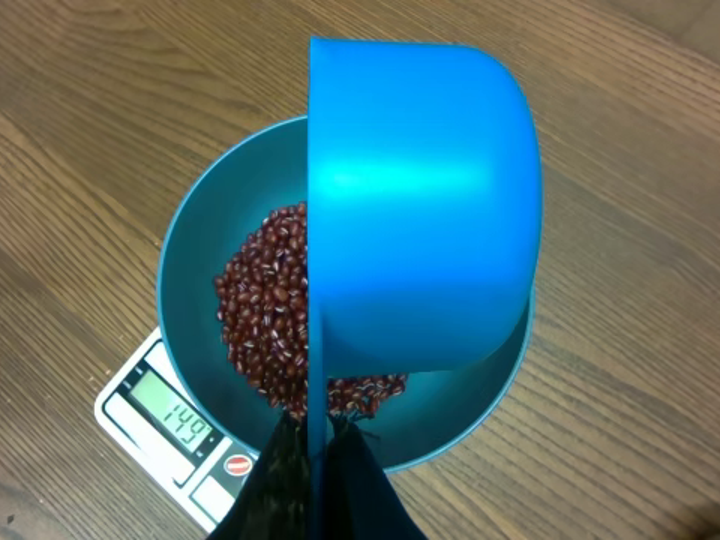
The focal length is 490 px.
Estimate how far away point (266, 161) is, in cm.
25.1
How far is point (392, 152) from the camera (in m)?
0.076
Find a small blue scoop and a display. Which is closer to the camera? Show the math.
Small blue scoop: pixel (426, 165), depth ≈ 7.6 cm
Display: pixel (152, 392), depth ≈ 28.5 cm
Depths: 7.6 < 28.5
Closer: small blue scoop
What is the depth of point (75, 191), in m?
0.339
